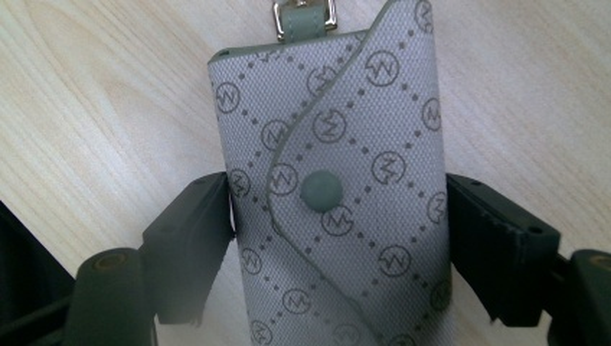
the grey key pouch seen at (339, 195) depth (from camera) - 8 cm.
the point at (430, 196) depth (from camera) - 8 cm.
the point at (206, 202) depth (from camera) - 8 cm.
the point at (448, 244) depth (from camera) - 8 cm.
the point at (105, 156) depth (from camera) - 12 cm.
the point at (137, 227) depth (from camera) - 12 cm.
